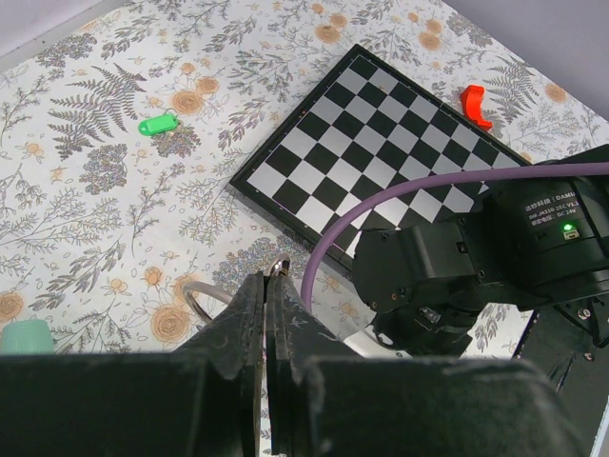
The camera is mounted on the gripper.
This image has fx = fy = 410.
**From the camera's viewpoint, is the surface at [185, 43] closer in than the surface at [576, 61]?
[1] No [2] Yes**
2

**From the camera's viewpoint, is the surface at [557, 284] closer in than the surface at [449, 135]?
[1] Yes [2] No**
1

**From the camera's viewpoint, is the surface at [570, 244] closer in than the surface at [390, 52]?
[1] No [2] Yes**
2

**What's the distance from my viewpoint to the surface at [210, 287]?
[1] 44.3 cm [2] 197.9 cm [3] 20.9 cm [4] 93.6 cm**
1

